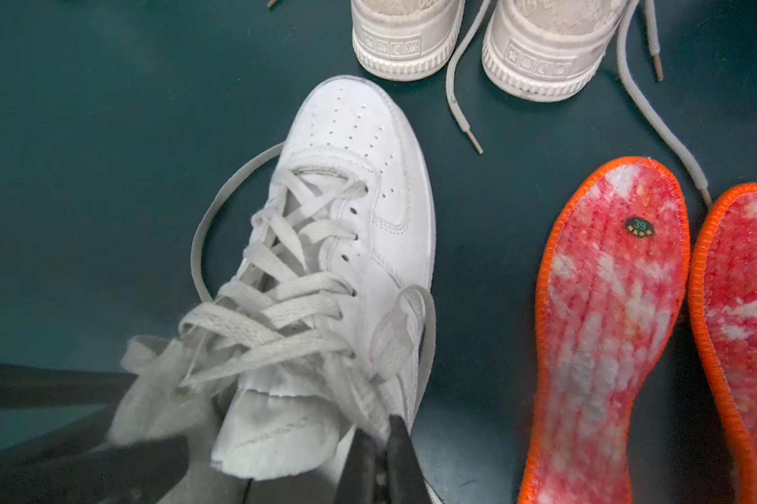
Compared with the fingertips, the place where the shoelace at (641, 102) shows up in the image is higher.
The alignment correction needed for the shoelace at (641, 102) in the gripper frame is 179 mm right and 89 mm up.
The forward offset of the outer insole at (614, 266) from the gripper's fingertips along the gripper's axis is 100 mm.
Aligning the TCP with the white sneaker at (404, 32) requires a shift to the right.
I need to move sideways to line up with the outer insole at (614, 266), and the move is 139 mm right.
